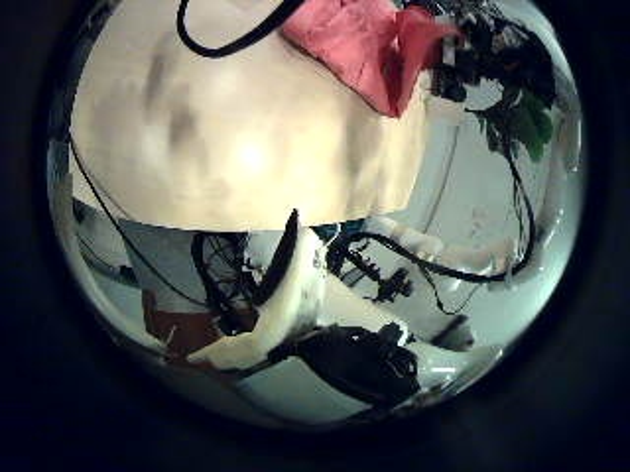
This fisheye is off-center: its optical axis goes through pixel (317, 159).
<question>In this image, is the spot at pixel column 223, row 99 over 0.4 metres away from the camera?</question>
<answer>no</answer>
